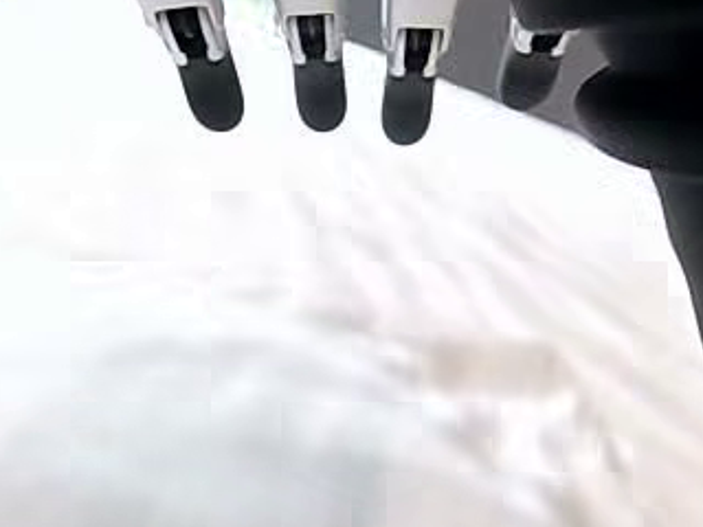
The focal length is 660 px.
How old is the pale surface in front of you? I can't tell its age from a photo.
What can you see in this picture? My dark-tipped, white robot fingers are at the top, above a bright, blurry, whitish surface with a faint beige patch, and there's a grey area behind.
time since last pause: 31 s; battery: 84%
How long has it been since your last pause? 31 seconds
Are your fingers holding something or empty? They look empty.
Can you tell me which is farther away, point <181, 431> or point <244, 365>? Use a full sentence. Depth comparison of point <181, 431> and point <244, 365>: the farther is point <244, 365>.
